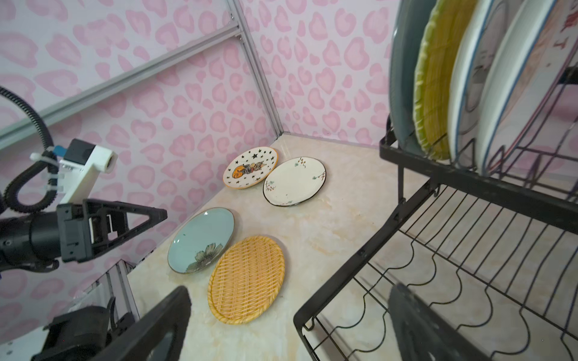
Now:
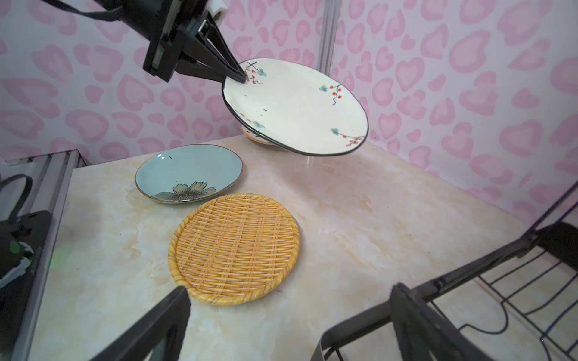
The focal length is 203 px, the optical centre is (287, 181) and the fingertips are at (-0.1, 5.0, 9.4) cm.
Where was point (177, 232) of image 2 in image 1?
[208, 289]
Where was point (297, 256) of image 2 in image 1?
[284, 270]
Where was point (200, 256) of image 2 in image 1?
[228, 297]
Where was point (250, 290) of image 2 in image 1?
[262, 305]
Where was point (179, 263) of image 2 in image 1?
[217, 308]
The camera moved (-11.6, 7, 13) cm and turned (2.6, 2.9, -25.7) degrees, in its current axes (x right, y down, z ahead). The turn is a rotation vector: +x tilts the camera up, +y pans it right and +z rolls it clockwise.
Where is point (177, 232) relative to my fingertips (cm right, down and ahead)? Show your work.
In image 1: (208, 289)
Lens distortion: small, but non-square pixels can throw off triangulation
Depth by eye ~ 28.8 cm
Right of the camera ~ -15.7 cm
Down from the camera ~ 6.8 cm
Offset = (right, down, depth) - fingertips = (-15.7, 6.8, 28.8) - (-0.1, 5.0, 9.4) = (-15.6, 1.8, 19.4) cm
Would closing now pinch that exact spot? no
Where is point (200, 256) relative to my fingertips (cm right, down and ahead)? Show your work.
In image 1: (228, 297)
Lens distortion: small, but non-square pixels can throw off triangulation
Depth by eye ~ 27.3 cm
Right of the camera ~ -11.6 cm
Down from the camera ~ 9.5 cm
Offset = (right, down, depth) - fingertips = (-11.6, 9.5, 27.3) - (-0.1, 5.0, 9.4) = (-11.5, 4.5, 17.9) cm
Would closing now pinch that exact spot? no
